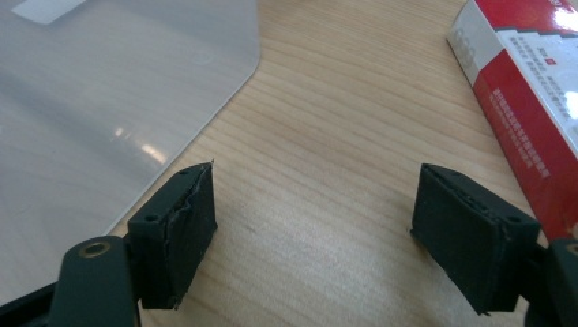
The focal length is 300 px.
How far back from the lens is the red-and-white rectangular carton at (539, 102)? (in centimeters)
10.3 cm
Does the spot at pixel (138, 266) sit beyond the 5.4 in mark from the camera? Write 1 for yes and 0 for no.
0
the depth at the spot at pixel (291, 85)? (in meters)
0.138 m
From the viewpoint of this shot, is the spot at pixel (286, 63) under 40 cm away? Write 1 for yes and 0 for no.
1
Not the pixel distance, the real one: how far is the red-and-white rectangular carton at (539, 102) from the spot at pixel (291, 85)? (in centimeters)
9.5 cm
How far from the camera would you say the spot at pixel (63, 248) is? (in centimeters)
10.0 cm
